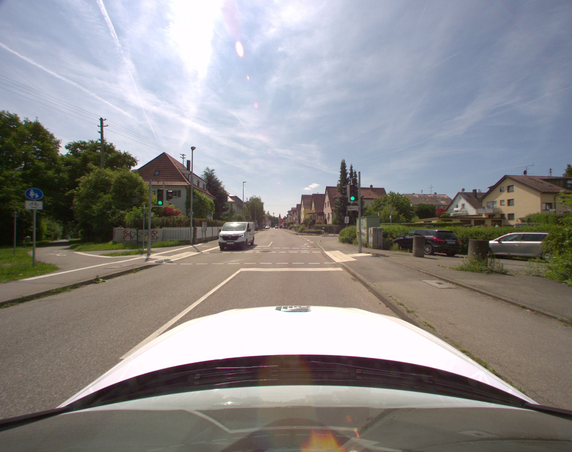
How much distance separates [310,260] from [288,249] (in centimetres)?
505

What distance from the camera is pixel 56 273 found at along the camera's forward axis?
24.3 feet

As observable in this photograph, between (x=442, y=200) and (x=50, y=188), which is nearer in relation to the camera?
(x=50, y=188)

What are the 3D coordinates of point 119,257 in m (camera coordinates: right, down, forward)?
(-9.58, 1.78, 11.99)

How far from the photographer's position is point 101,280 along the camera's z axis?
6.36 meters

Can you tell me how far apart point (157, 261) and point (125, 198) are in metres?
17.8

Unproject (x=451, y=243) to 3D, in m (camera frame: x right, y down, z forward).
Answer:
(8.86, 1.04, 11.77)

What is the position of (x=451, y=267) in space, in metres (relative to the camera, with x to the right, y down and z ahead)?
(5.41, 1.41, 7.17)

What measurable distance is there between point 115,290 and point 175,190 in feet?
92.7

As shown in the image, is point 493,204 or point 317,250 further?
point 493,204

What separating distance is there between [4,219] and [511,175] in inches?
2991

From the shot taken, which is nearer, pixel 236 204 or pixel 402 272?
pixel 402 272

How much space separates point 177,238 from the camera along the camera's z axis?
18.0m

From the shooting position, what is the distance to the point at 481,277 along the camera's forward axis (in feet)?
18.7

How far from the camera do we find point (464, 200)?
55817 mm

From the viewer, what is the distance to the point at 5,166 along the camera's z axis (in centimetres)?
2242

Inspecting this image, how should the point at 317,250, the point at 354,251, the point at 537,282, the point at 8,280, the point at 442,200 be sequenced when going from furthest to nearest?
1. the point at 442,200
2. the point at 317,250
3. the point at 354,251
4. the point at 8,280
5. the point at 537,282

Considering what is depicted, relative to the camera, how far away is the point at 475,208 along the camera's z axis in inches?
2074

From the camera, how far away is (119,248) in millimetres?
16153

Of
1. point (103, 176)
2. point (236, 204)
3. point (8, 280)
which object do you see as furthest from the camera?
point (236, 204)

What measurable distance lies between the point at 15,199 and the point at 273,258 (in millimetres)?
28097

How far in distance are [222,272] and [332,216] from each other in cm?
4223

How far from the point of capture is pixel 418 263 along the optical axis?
7.96m
